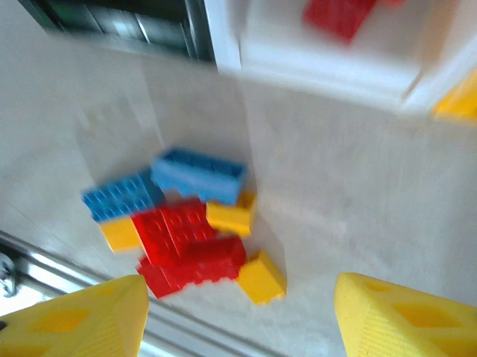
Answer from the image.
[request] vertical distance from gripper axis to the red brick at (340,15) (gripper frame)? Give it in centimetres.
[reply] 8.3 up
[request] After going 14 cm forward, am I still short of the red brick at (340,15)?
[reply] Nope.
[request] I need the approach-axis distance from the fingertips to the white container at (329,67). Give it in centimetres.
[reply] 9.5
